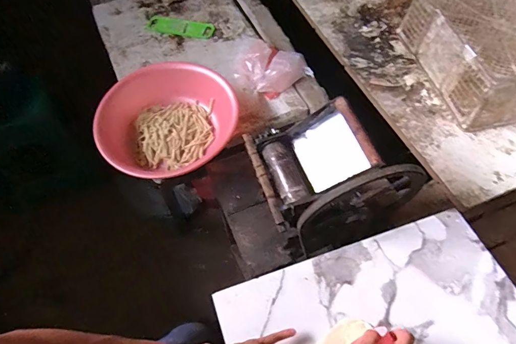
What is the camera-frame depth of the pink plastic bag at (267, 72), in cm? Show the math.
Opposite edges: (237, 45), (312, 72)
Actual size across the line of sight ≈ 27.7 cm
Size in the image = √((312 − 237)² + (72 − 45)²) = 80 px
Focal length ≈ 360 px
Distance = focal length × actual size / size in the image = 360 × 27.7 / 80 = 124.7 cm
